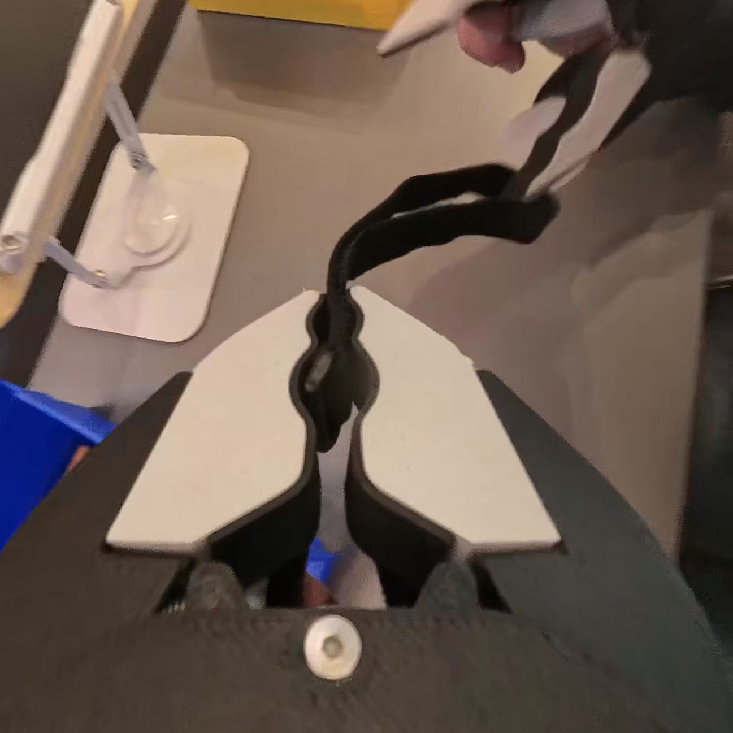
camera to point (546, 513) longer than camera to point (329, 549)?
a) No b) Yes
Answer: a
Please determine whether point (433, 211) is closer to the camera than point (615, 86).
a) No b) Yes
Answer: b
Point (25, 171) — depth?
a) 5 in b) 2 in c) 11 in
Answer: c
